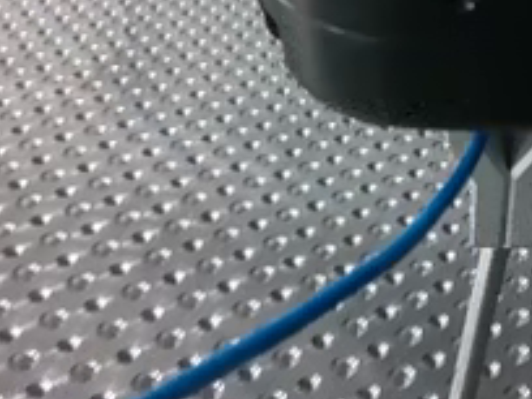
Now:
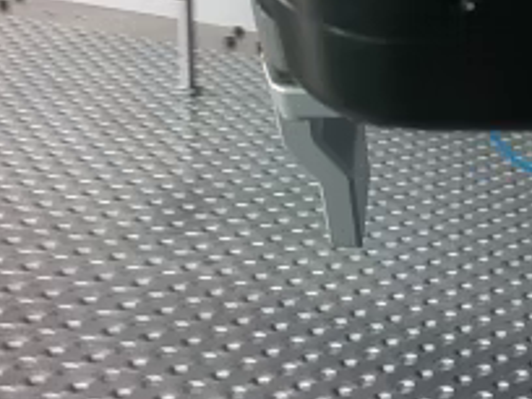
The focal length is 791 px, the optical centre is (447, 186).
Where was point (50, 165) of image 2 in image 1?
out of view
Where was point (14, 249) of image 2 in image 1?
out of view
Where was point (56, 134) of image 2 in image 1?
out of view
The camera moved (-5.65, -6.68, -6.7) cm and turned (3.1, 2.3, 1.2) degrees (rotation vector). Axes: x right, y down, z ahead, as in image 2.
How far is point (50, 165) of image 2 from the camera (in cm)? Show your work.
In image 1: out of view, so can't triangulate
Depth ~ 52.7 cm
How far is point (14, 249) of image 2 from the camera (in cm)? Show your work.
In image 1: out of view, so can't triangulate
Depth ~ 44.7 cm
